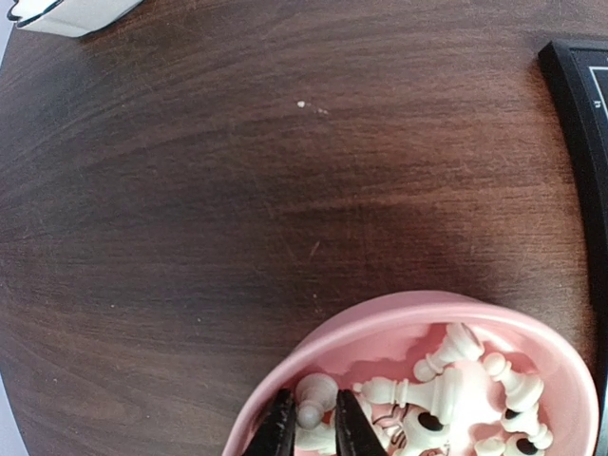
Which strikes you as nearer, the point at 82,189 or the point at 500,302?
the point at 500,302

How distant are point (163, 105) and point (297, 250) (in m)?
0.093

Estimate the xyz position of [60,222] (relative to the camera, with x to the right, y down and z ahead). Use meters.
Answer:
(-0.144, -0.008, 0.143)

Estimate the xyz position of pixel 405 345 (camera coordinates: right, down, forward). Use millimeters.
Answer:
(31, 36, 99)

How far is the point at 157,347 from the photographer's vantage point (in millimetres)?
132

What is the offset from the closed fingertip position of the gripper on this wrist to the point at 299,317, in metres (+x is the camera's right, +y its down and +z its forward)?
(-0.006, -0.022, 0.027)

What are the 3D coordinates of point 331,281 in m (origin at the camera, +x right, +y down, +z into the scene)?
(0.007, 0.017, 0.118)

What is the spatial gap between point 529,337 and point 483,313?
0.089 feet

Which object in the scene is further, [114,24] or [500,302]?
[114,24]

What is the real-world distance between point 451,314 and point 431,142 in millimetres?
67

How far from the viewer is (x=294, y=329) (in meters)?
0.121

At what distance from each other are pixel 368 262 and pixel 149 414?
135 mm

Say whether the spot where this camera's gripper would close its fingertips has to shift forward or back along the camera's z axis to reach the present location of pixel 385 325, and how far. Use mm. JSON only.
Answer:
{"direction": "back", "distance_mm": 17}

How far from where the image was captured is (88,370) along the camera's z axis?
14.1 centimetres

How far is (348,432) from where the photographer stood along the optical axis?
68 mm

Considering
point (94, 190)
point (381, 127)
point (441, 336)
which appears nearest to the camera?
point (441, 336)

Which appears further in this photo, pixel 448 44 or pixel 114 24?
pixel 114 24

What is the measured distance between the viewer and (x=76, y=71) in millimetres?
143

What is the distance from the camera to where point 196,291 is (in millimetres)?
128

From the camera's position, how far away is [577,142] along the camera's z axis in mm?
93

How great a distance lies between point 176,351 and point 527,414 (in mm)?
146

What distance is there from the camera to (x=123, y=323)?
13.5cm

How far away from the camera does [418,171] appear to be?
0.369ft

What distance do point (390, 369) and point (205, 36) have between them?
164mm

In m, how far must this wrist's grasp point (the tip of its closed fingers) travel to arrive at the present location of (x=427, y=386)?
0.038

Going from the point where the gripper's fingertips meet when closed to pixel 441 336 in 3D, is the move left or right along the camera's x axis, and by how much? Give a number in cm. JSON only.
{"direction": "right", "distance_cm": 4.0}

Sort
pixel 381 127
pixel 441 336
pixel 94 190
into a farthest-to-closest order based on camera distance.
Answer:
pixel 94 190
pixel 381 127
pixel 441 336
